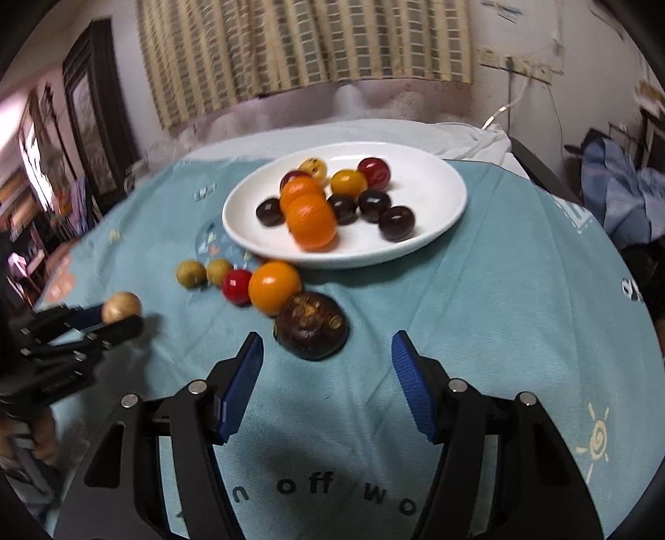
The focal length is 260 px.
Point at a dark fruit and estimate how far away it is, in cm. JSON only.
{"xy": [310, 327], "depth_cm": 14.9}
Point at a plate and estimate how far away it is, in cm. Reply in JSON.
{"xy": [426, 184], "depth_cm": 26.8}
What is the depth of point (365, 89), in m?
0.828
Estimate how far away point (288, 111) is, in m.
0.957
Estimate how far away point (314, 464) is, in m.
0.104
